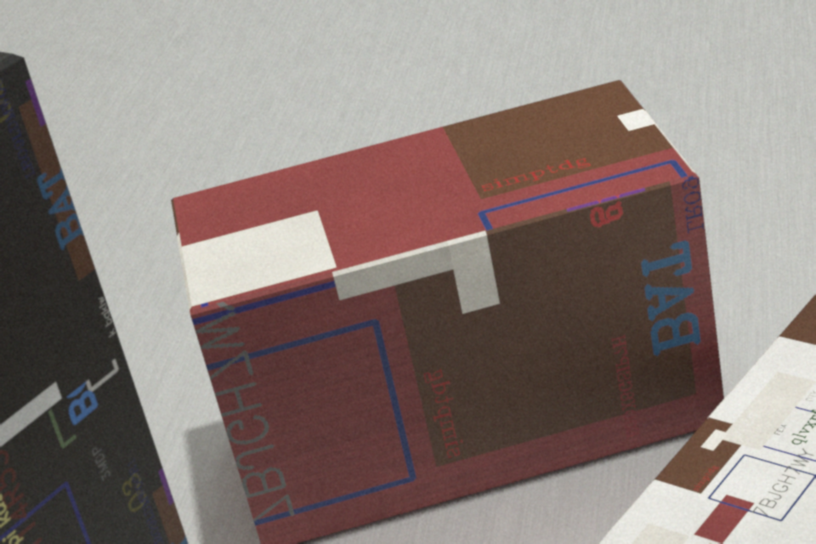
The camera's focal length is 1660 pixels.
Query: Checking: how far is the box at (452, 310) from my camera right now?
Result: about 15.9 in
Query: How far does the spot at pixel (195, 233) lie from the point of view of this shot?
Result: about 16.6 in
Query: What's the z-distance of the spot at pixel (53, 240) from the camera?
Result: about 8.5 in
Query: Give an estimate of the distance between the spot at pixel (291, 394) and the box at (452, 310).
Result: about 1.7 in
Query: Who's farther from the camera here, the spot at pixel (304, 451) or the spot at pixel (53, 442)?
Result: the spot at pixel (304, 451)
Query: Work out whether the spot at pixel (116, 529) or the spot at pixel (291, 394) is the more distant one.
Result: the spot at pixel (291, 394)
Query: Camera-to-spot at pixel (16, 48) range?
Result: about 30.2 in
